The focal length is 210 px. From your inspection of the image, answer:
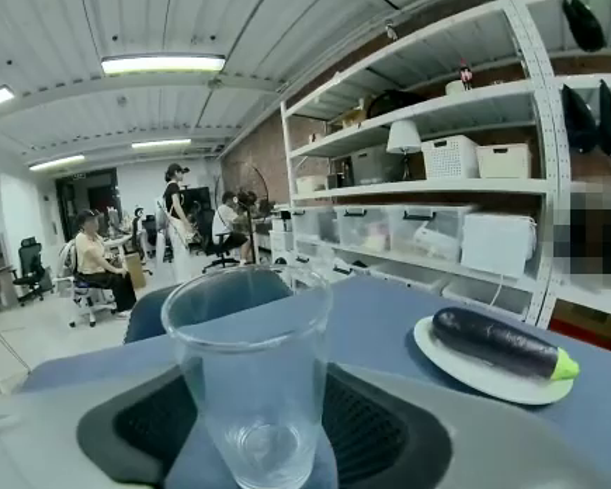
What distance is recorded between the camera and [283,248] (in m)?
2.603

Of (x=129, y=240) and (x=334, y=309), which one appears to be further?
(x=129, y=240)

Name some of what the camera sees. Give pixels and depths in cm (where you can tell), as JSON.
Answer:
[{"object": "upright clear glass", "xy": [245, 350]}, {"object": "blue table", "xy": [379, 308], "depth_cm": 30.5}]

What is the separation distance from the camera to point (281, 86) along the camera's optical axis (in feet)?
9.082

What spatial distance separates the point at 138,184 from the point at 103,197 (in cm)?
98.5

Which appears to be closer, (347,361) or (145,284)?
(347,361)

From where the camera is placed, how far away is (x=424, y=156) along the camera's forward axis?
111.2cm

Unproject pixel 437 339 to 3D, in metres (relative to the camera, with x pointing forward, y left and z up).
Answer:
(0.208, -0.146, -0.098)

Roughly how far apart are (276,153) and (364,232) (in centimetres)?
255.4

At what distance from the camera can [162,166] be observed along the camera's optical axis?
4.450m

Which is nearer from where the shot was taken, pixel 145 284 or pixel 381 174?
pixel 381 174

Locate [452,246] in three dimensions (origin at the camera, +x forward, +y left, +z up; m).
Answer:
(1.002, -0.738, -0.001)

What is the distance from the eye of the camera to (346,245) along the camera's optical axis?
159.6 cm

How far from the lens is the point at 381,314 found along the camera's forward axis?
0.949ft

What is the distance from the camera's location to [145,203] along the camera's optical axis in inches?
168.78

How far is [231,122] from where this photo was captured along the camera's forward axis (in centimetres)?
414.9

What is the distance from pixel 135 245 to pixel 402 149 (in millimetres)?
3724

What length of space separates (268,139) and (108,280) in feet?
10.506
